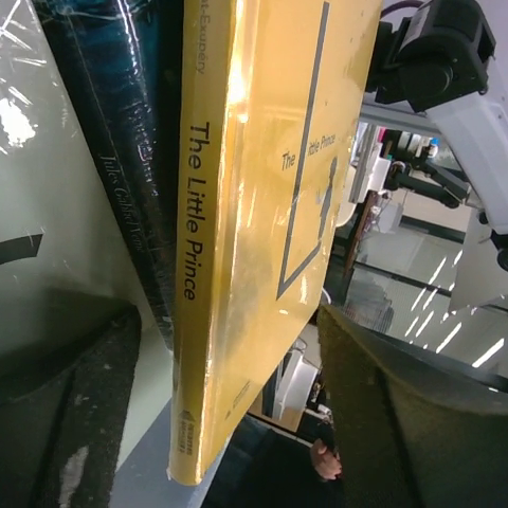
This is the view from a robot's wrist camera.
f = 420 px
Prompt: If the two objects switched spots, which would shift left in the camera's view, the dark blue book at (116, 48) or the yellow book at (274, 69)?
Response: the yellow book

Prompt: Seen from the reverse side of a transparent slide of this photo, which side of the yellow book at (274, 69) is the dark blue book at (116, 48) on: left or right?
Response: right

